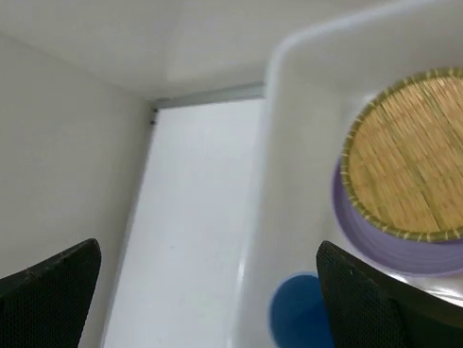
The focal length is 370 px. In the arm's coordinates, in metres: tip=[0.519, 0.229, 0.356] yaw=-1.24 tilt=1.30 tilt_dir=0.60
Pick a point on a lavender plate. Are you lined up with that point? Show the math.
Lavender plate: at (403, 256)
Where the gripper would land if it went straight down: (441, 292)
Error right in the picture ~ -0.022 m
Error up in the picture ~ 0.035 m
Picture right, in the arm's axes = (cos(yaw), sin(yaw)) = (cos(-1.24), sin(-1.24)) = (0.325, -0.946)
Picture up, in the arm's axes = (-sin(yaw), cos(yaw)) = (0.946, 0.325)
Move = error right * picture right + error up * picture up = -0.022 * (0.325, -0.946) + 0.035 * (0.946, 0.325) = (0.026, 0.032) m
Target = tip + move = (0.519, 0.229) + (0.026, 0.032) = (0.545, 0.261) m
Length of the move = sqrt(0.026**2 + 0.032**2) = 0.041 m
Lined up (within 0.02 m)? 0.041 >= 0.02, so no
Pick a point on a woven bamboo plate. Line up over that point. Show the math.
Woven bamboo plate: at (428, 166)
Where the gripper would land if it went straight down: (441, 292)
Error right in the picture ~ 0.018 m (measured in the arm's xy plane; from this camera angle, the point appears left of the landing spot)
Error up in the picture ~ 0.118 m
Picture right, in the arm's axes = (cos(yaw), sin(yaw)) = (cos(-1.24), sin(-1.24)) = (0.325, -0.946)
Picture up, in the arm's axes = (-sin(yaw), cos(yaw)) = (0.946, 0.325)
Move = error right * picture right + error up * picture up = 0.018 * (0.325, -0.946) + 0.118 * (0.946, 0.325) = (0.117, 0.021) m
Target = tip + move = (0.519, 0.229) + (0.117, 0.021) = (0.636, 0.250) m
Length of the move = sqrt(0.117**2 + 0.021**2) = 0.119 m
Lined up already (within 0.02 m)? 0.119 >= 0.02, so no
